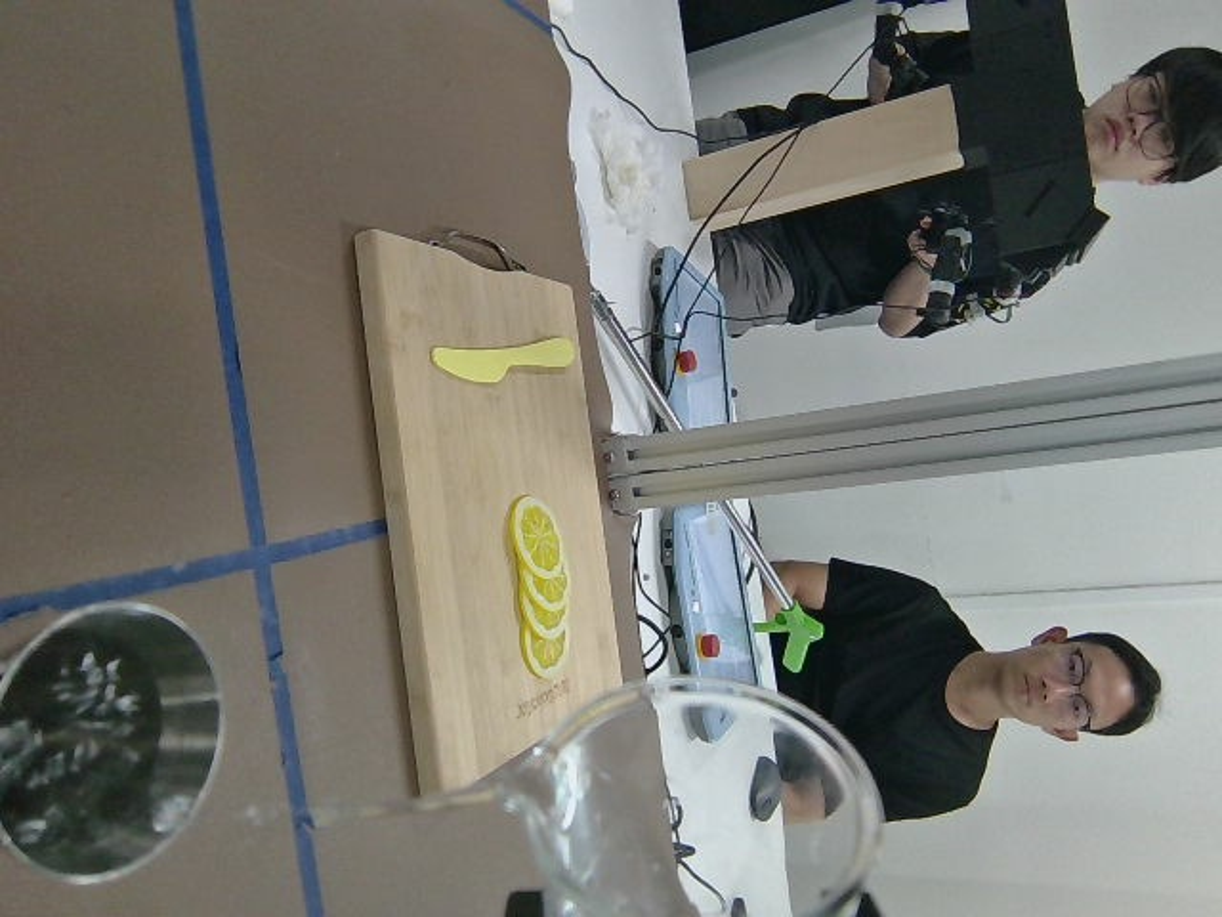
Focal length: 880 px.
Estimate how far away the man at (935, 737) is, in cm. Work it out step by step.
Physical size ≈ 37.2 cm
Endpoints: (913, 817), (967, 628)
Size in the image = √((967 − 913)² + (817 − 628)²) = 197 px
Distance from the camera = focal length × physical size / size in the image = 880 × 37.2 / 197 = 166.2 cm
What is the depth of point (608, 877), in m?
0.14
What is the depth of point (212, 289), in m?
0.42
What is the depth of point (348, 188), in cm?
51.9
